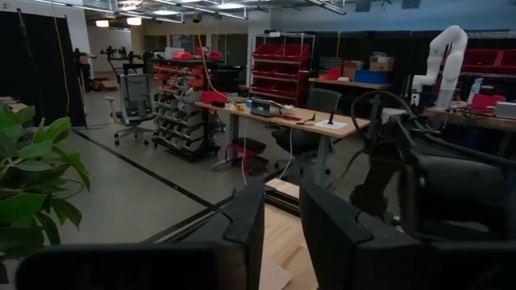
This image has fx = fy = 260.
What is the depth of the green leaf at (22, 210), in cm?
22.9
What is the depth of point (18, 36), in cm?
309.6
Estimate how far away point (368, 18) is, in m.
4.960
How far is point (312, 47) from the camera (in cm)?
519.6
